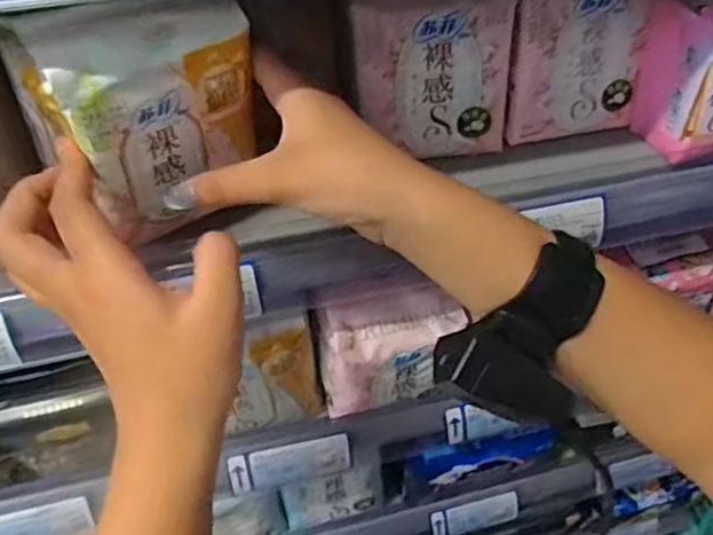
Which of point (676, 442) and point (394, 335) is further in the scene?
point (394, 335)

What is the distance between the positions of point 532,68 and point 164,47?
22.3 centimetres

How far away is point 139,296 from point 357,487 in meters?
0.413

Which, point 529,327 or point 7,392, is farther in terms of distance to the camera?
point 7,392

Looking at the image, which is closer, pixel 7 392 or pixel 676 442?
pixel 676 442

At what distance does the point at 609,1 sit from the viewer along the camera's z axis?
390mm

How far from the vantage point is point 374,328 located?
0.461 m

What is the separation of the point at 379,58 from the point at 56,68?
0.173m

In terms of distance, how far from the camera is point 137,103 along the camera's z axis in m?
0.301

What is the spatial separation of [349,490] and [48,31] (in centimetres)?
48.1

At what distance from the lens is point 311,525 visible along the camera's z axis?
67.8 centimetres

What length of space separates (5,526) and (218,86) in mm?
389

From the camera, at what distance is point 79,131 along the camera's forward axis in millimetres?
298

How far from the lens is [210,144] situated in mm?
343

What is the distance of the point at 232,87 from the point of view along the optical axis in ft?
1.084

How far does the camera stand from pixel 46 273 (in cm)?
29.7

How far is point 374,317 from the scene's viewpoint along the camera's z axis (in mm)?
463

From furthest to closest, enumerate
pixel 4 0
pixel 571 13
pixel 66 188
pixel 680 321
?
1. pixel 571 13
2. pixel 680 321
3. pixel 66 188
4. pixel 4 0

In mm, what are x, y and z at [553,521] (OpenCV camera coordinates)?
(229, 294, 782)

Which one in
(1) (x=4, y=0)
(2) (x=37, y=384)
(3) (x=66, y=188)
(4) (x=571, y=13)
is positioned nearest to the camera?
(1) (x=4, y=0)

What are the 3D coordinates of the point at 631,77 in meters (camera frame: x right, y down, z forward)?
(0.179, -0.124, 0.422)

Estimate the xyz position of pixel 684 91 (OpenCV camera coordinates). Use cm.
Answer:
(19.9, -10.6, 38.9)

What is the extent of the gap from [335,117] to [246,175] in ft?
0.165
